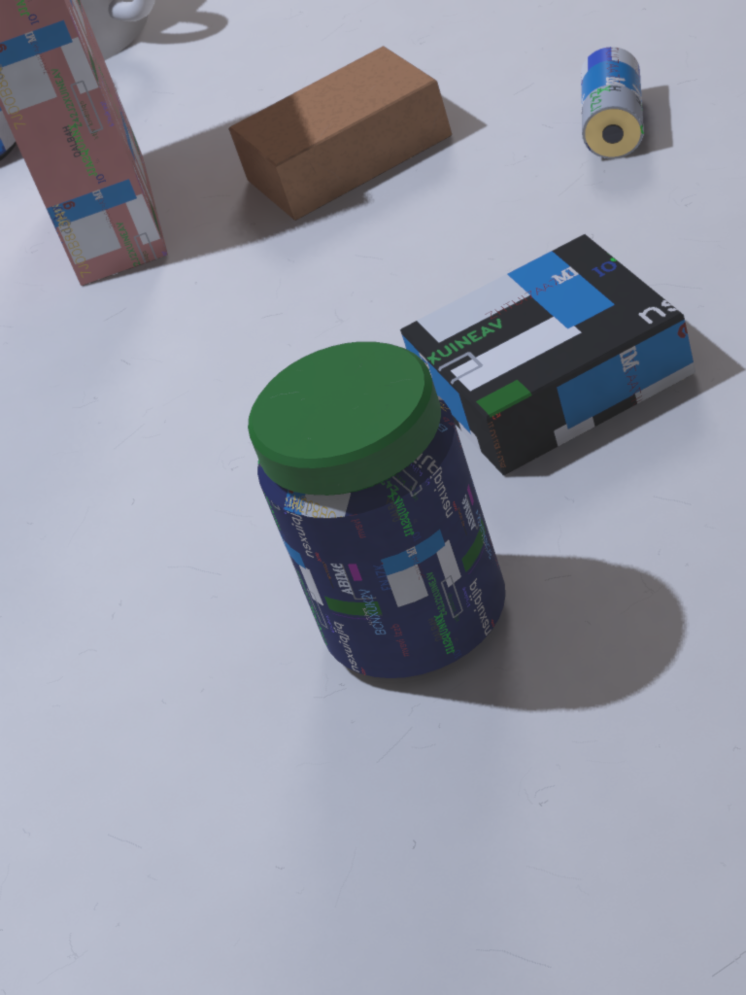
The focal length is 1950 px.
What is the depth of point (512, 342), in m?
0.712
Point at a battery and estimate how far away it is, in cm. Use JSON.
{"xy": [611, 103], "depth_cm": 82.0}
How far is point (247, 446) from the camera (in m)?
0.756
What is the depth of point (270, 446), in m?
0.589
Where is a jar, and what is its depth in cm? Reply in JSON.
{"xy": [377, 508], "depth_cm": 58.6}
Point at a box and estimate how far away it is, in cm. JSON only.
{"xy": [551, 352], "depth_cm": 70.2}
